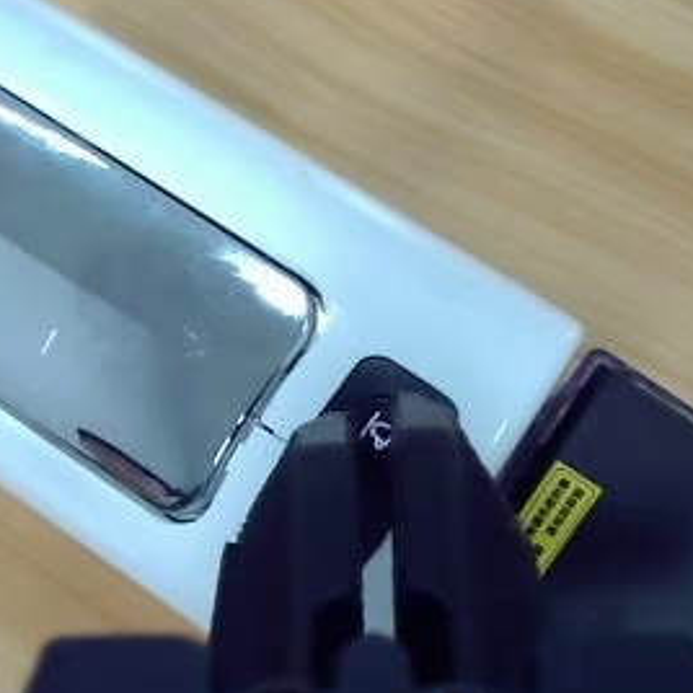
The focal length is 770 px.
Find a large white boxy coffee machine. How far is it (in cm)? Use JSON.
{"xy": [65, 262], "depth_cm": 13.7}
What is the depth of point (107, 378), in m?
0.136
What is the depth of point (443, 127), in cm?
35.0
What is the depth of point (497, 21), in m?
0.347
